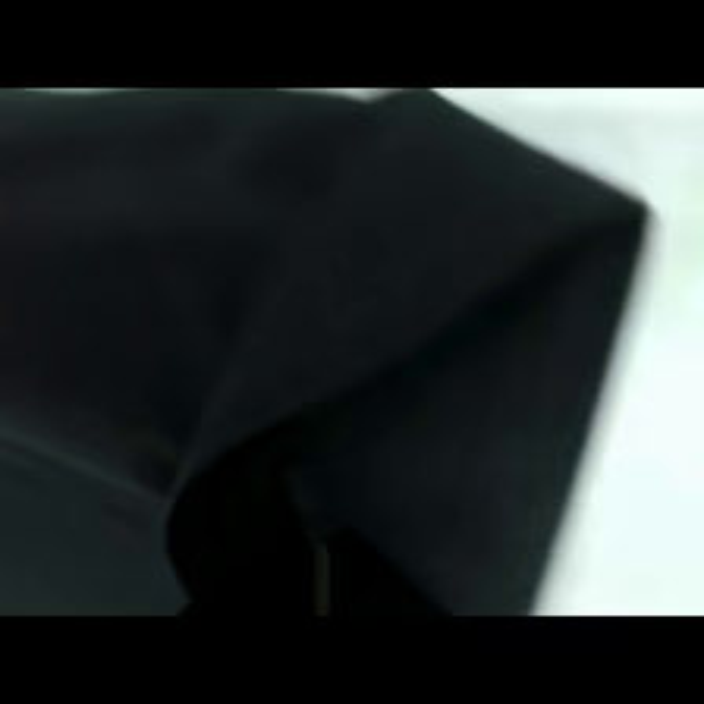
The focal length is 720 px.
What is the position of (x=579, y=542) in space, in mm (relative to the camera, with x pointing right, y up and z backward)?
(80, -44, -210)

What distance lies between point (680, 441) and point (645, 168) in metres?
0.069

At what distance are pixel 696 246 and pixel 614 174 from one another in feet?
0.081

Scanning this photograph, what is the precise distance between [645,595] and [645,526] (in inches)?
0.89

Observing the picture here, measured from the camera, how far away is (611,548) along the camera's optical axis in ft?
0.675

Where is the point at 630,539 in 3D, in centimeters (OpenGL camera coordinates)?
(9.0, -4.1, -20.1)

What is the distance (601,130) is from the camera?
166mm

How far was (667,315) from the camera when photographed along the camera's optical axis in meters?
0.174

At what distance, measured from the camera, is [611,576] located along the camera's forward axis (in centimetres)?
20.9

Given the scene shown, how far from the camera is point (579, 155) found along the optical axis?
6.74 inches

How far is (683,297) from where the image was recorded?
17.0 cm

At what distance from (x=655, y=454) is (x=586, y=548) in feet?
0.124

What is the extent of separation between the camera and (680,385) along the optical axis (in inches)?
7.02

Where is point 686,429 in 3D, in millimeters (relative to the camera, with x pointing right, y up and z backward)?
(96, -10, -181)

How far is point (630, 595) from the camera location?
0.682ft

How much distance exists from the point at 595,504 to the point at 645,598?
0.031 meters

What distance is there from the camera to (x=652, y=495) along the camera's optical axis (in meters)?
0.193
